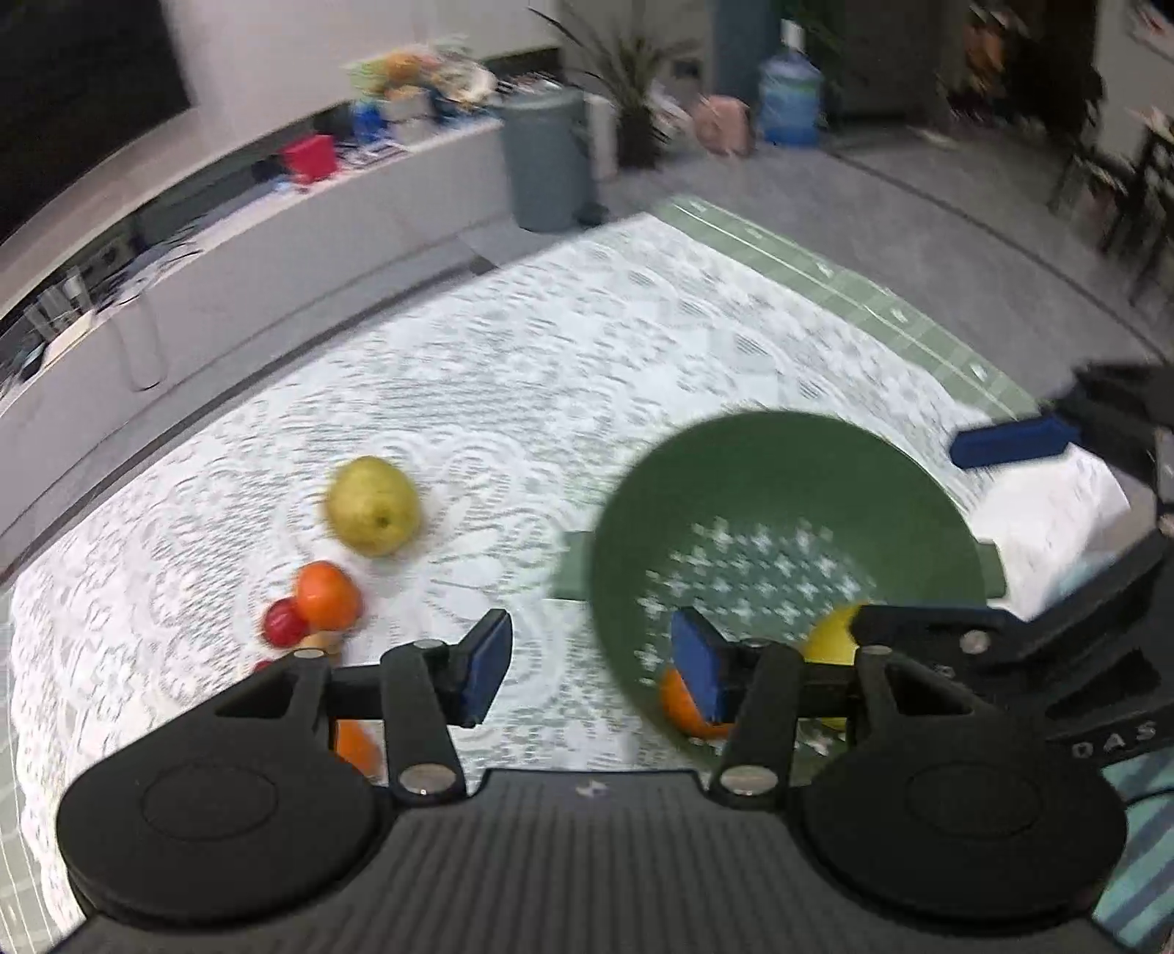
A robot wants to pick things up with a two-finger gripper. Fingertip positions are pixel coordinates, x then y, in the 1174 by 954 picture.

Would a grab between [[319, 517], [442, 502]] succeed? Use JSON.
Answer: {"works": true}

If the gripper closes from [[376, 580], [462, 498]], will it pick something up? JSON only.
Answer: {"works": false, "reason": "misses"}

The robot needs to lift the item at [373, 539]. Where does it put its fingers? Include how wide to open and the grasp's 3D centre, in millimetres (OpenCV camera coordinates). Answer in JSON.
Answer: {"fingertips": [[324, 551], [428, 478]], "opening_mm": 84, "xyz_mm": [-137, 16, 333]}

